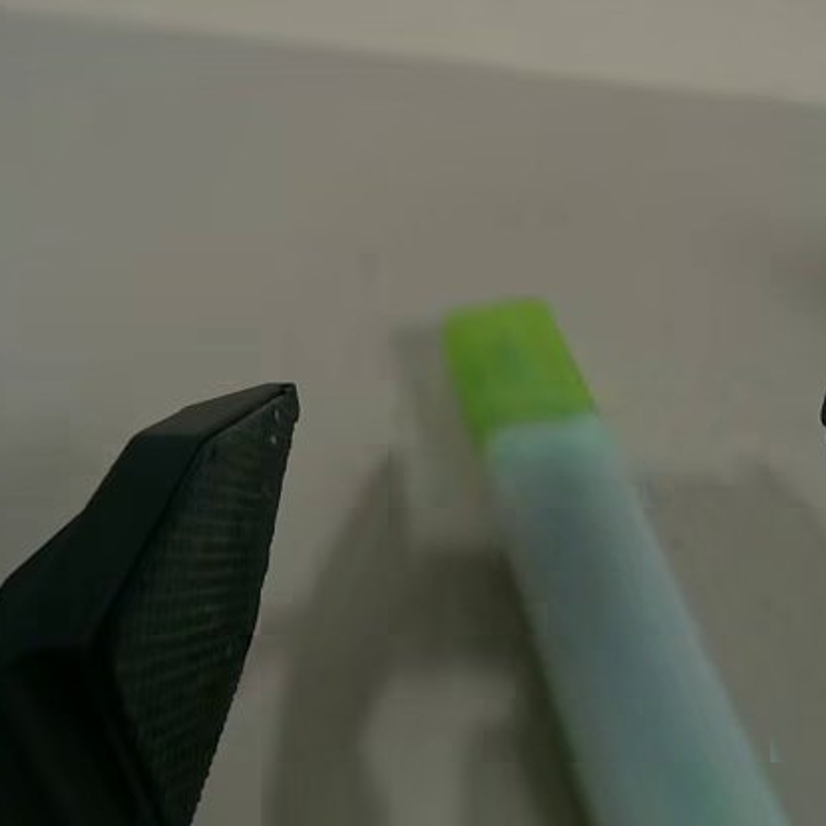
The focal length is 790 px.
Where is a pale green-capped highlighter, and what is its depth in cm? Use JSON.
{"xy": [596, 566], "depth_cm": 11.8}
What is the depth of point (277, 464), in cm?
9.8
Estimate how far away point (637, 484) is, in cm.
13.6
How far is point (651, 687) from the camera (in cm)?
10.7
